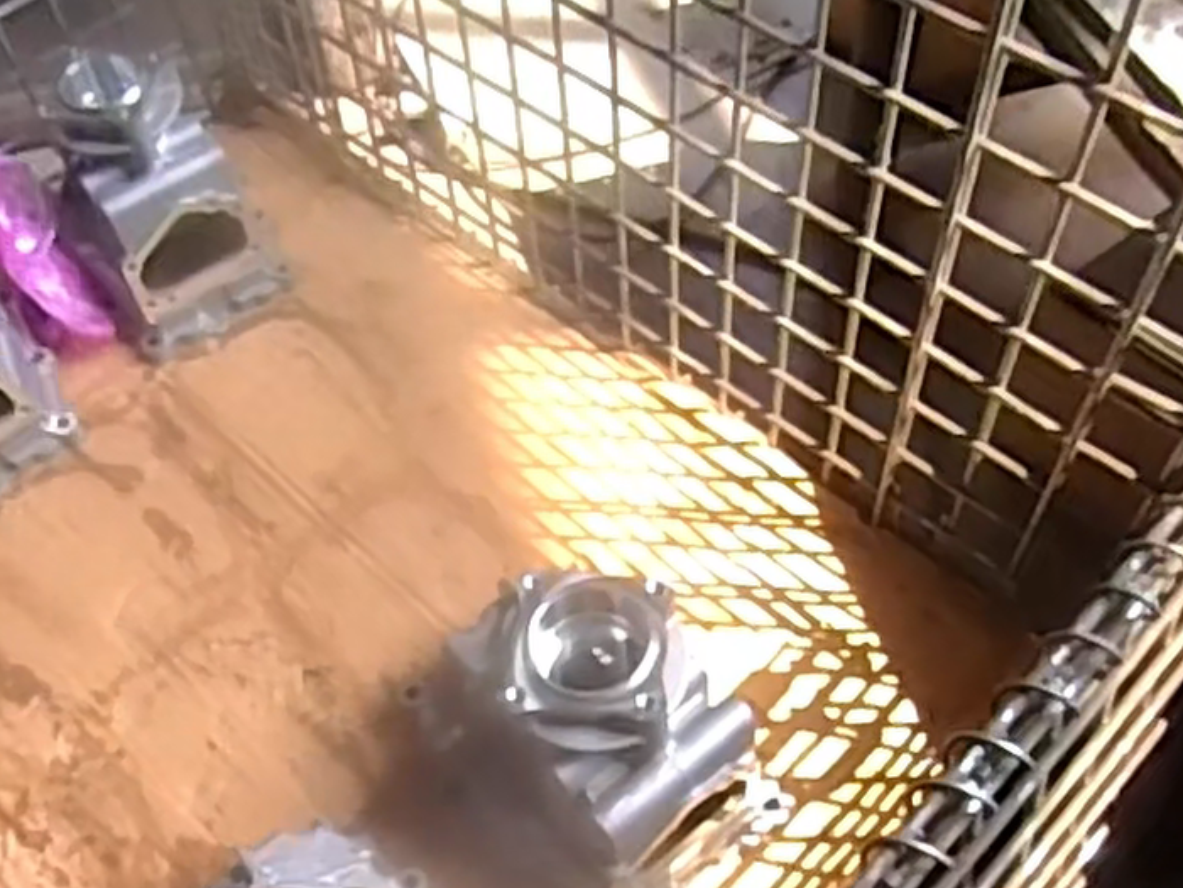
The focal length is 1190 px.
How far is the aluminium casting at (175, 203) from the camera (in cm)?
101.9
